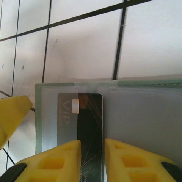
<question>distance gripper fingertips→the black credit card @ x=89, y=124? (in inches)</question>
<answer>I'd put it at 0.7in.</answer>
